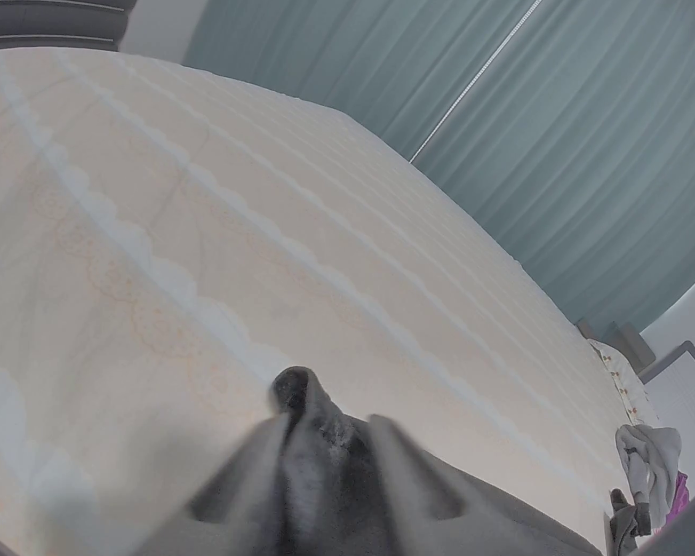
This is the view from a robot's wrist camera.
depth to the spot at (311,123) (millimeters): 484
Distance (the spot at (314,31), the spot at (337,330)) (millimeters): 1663
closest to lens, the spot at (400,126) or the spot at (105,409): spot at (105,409)
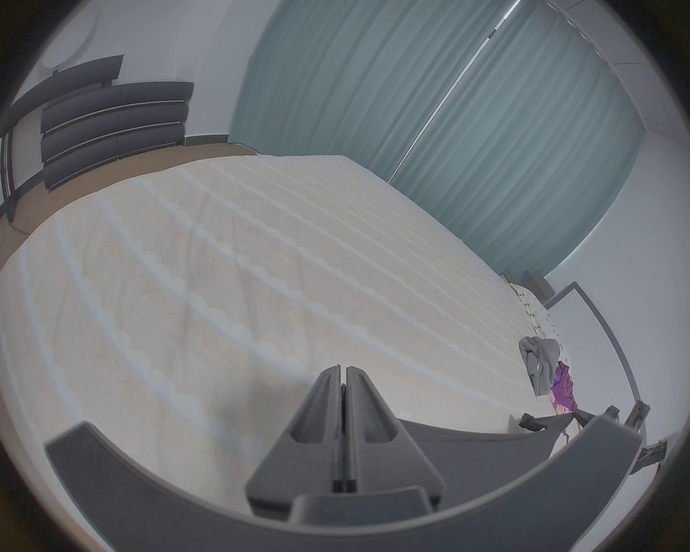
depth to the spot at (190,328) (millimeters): 134
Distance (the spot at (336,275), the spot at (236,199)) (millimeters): 217
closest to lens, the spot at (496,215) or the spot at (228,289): spot at (228,289)
